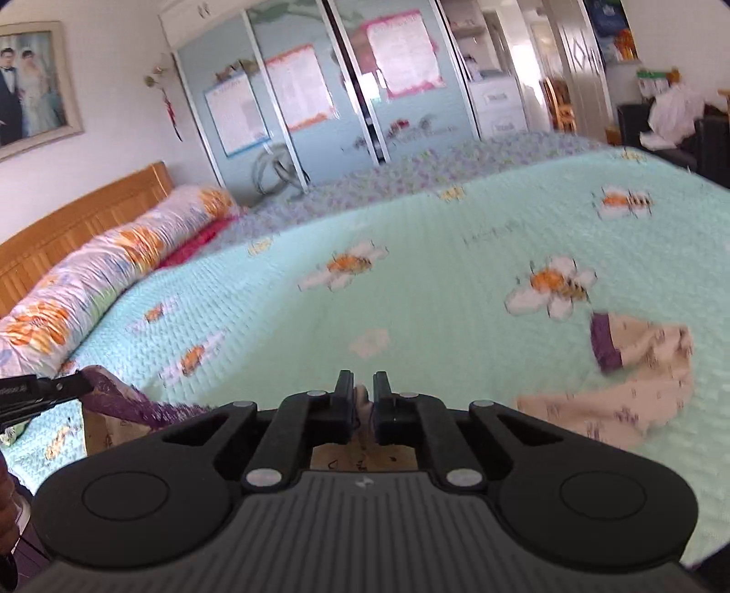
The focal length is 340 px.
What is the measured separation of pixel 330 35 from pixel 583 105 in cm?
219.0

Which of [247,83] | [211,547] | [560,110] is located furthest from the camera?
[560,110]

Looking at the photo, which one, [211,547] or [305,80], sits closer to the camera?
[211,547]

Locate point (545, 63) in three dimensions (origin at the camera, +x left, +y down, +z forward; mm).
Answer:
(-1758, -2310, 2406)

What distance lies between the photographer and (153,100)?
1.733 m

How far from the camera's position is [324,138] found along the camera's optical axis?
240.0cm

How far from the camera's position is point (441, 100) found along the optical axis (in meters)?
2.120

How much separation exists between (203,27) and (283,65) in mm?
806

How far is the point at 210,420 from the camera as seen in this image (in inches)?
2.99

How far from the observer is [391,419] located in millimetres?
90

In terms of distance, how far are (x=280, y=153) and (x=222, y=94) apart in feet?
2.357

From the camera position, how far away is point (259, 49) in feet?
6.400

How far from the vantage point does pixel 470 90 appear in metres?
2.031

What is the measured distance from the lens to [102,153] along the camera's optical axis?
134.7 centimetres

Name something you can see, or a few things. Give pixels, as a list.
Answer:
- wooden headboard (69, 228)

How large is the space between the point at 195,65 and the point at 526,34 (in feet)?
9.755

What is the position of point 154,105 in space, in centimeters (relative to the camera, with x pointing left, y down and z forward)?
(148.1, -134.1, 174.5)

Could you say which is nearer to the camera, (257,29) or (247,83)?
(257,29)
